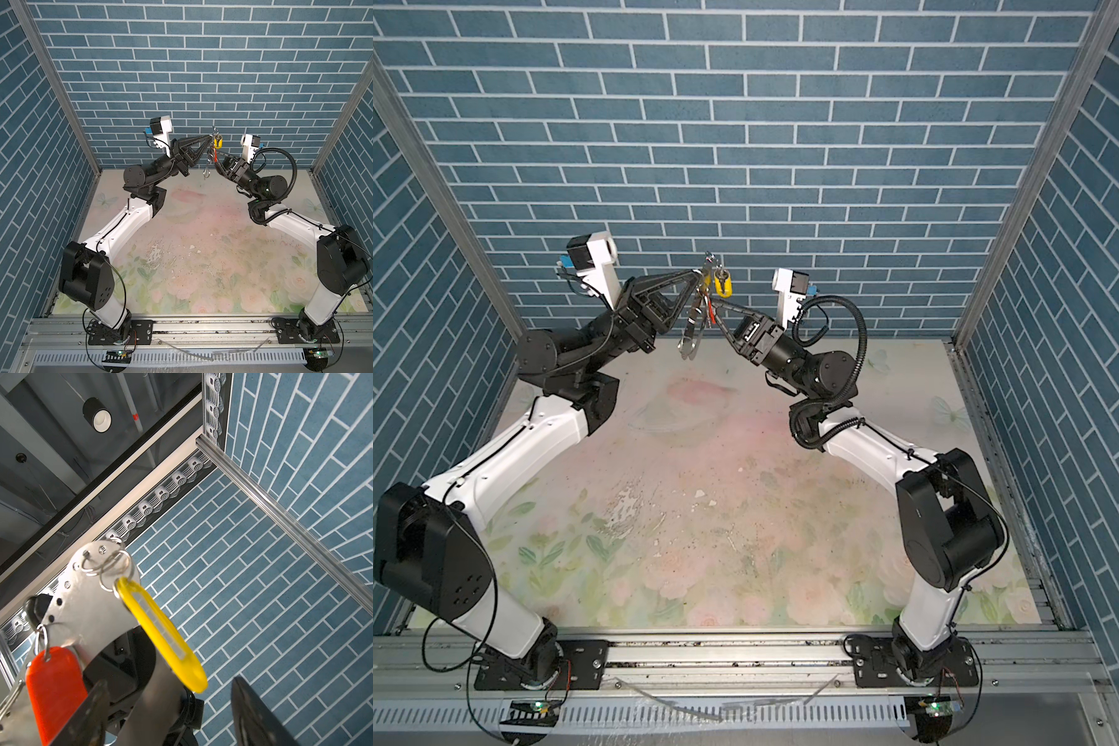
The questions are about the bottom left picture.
[request] Please say distance from gripper finger tip until the red tag at (54,686).
Options: 9.6 cm | 4.9 cm
[reply] 4.9 cm
